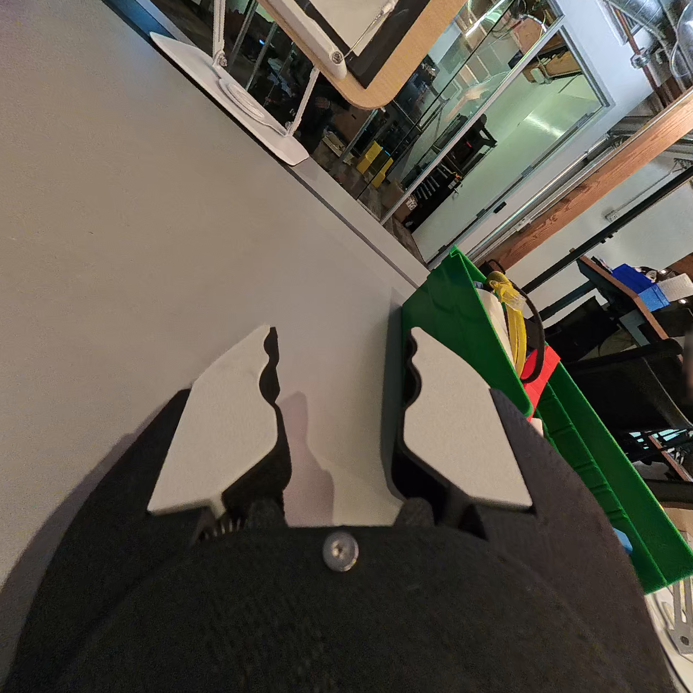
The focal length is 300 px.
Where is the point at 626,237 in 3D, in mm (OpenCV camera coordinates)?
(4051, -1583, 4320)

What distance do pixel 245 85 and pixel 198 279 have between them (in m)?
4.247

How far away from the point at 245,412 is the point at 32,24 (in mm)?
378

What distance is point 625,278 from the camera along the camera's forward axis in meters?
1.881

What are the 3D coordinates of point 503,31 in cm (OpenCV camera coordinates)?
(183.5, -368.8, 346.1)

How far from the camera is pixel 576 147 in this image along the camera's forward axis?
3249mm

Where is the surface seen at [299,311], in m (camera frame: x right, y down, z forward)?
(-0.040, -0.029, 0.248)

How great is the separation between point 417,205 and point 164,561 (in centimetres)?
549.5

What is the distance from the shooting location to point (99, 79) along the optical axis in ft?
0.809

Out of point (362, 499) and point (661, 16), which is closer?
point (362, 499)

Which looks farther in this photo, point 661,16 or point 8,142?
point 661,16

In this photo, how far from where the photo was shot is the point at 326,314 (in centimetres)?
27.4

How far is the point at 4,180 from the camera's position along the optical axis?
14.5 centimetres

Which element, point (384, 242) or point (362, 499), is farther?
point (384, 242)

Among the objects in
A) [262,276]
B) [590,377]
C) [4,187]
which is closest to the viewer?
[4,187]

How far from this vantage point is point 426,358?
0.342ft

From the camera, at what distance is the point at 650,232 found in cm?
424.5

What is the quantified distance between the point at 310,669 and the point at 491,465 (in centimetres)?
5.0

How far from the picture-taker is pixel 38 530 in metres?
0.091

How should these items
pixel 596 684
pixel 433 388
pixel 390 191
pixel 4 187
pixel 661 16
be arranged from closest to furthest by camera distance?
pixel 596 684
pixel 433 388
pixel 4 187
pixel 661 16
pixel 390 191

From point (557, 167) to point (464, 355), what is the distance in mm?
4422

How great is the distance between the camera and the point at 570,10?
2.658 m

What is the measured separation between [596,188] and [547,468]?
3.254 meters
